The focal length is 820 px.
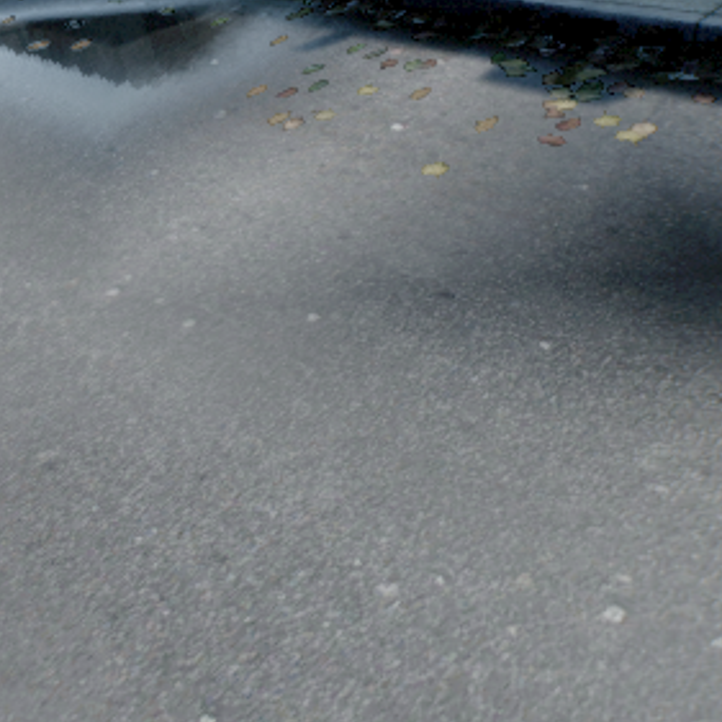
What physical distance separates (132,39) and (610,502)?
5722 millimetres

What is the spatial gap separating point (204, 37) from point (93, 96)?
116 cm

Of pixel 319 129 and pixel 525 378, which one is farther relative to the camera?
pixel 319 129

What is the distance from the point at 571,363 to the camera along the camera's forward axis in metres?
3.28

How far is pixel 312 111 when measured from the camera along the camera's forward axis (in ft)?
17.2

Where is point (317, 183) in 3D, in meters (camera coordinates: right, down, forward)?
(-0.26, -0.98, 4.54)

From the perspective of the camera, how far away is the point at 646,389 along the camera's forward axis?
3145 millimetres

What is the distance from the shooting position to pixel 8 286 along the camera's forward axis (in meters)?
4.08

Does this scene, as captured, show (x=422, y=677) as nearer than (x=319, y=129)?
Yes

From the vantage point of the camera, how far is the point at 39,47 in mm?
6871

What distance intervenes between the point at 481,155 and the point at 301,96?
4.90ft

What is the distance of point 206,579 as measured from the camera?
264cm

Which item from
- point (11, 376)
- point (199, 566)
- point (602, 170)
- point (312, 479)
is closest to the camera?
point (199, 566)

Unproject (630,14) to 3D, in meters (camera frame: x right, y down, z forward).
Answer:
(1.60, -2.12, 5.31)

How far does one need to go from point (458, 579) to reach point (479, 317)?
1.30 m

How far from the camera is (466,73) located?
17.8 feet

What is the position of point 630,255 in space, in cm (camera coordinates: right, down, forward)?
(114, -46, 377)

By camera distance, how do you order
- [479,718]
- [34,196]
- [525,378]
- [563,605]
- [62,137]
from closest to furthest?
1. [479,718]
2. [563,605]
3. [525,378]
4. [34,196]
5. [62,137]

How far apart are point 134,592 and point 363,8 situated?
529 cm

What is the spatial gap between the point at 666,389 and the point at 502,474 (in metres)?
0.72

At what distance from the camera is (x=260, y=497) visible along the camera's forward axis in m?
2.89

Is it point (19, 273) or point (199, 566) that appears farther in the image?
point (19, 273)

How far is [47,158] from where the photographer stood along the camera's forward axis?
17.0ft
